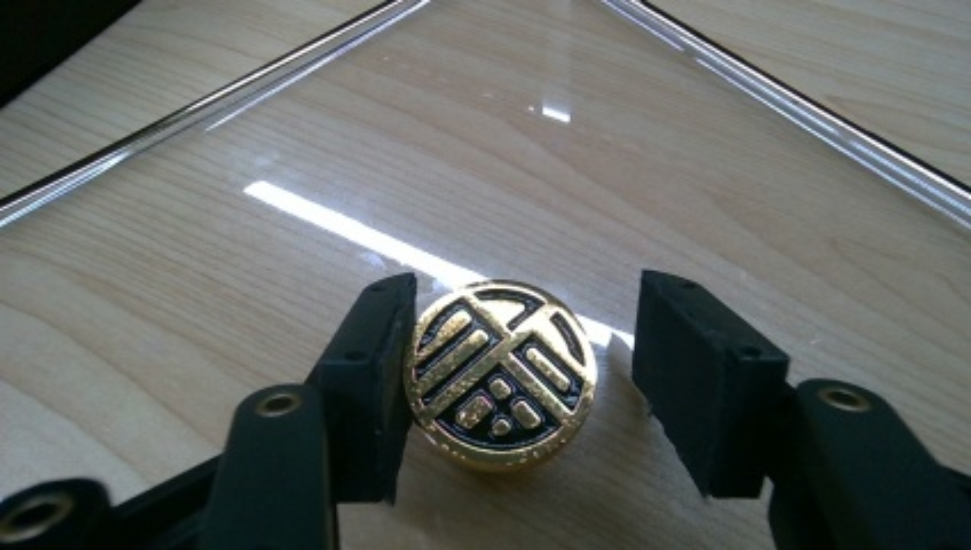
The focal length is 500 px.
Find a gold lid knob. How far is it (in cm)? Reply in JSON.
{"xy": [500, 372], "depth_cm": 8.2}
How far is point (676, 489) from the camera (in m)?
0.103
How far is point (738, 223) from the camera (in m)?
0.133
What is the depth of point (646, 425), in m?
0.109
